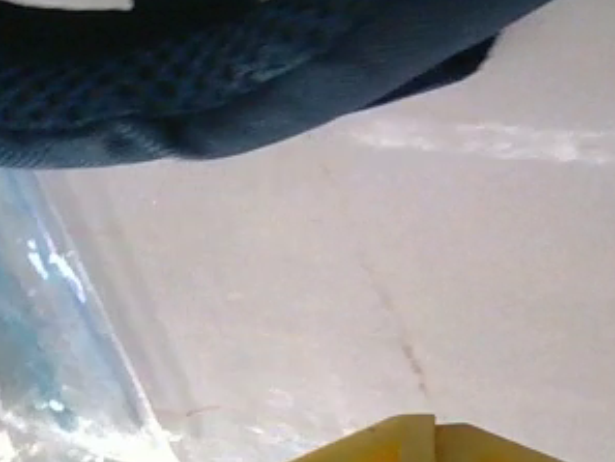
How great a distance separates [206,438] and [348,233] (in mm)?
109

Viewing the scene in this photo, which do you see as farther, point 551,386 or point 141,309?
point 141,309

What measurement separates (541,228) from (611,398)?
42mm

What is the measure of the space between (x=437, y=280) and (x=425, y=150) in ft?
0.10

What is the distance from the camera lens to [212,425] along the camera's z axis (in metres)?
0.25

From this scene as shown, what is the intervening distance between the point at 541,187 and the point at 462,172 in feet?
0.05

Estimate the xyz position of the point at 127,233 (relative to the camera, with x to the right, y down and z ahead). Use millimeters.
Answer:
(-45, 0, 218)

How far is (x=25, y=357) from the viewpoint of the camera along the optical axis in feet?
0.94

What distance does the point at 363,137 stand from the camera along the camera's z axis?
0.521 ft

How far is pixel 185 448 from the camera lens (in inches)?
10.54

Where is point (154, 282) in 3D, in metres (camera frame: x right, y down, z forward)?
(-0.039, 0.013, 0.224)

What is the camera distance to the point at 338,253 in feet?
0.59

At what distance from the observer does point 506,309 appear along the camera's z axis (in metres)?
0.16

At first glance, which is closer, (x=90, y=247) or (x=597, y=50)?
(x=597, y=50)

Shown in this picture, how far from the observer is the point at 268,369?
220 mm

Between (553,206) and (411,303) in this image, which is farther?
(411,303)

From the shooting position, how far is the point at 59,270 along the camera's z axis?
24.5cm

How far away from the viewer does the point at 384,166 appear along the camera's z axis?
0.526 ft

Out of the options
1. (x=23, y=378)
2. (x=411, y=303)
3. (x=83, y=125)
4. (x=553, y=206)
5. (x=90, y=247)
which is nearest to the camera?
(x=83, y=125)

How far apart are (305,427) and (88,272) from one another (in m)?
0.07

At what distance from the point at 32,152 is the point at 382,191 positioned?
0.07 m

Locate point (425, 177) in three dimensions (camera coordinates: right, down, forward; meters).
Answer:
(0.023, -0.010, 0.156)

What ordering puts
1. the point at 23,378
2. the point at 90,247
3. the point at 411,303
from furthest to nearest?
1. the point at 23,378
2. the point at 90,247
3. the point at 411,303
